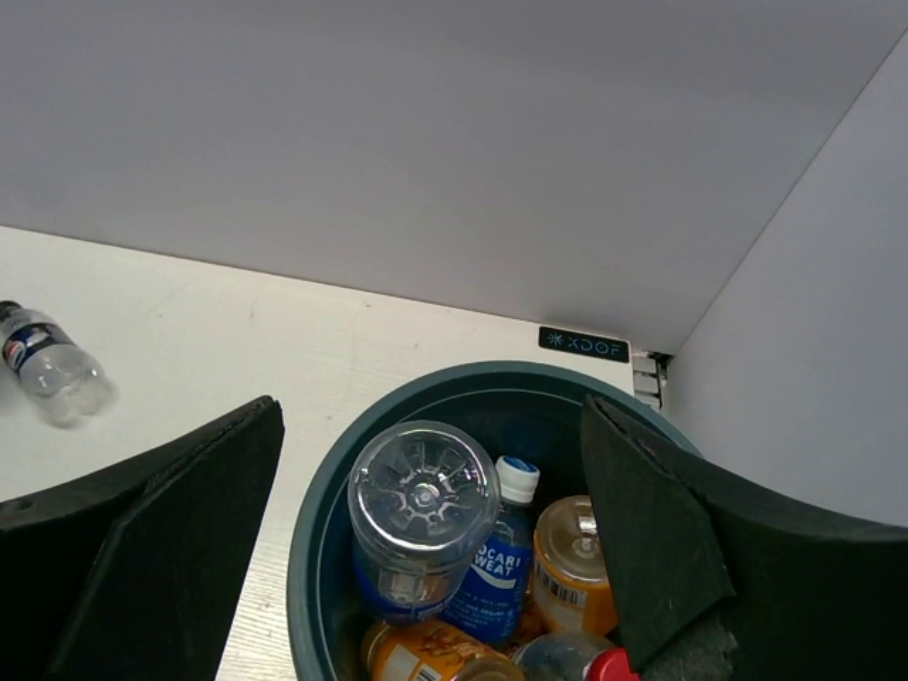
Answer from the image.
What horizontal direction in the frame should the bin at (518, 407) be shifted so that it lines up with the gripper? Left.
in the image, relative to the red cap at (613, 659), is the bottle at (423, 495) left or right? Left.
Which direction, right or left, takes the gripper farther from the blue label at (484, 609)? Left.
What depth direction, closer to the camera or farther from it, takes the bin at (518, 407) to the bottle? Closer.
